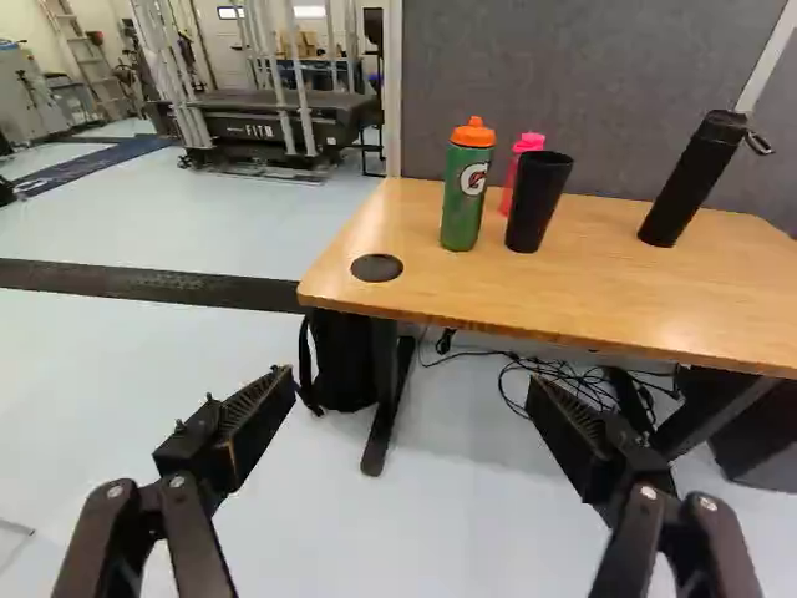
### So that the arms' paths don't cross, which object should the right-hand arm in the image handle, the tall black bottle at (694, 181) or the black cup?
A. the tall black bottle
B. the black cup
A

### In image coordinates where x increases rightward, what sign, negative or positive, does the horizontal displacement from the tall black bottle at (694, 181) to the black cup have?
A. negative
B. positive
A

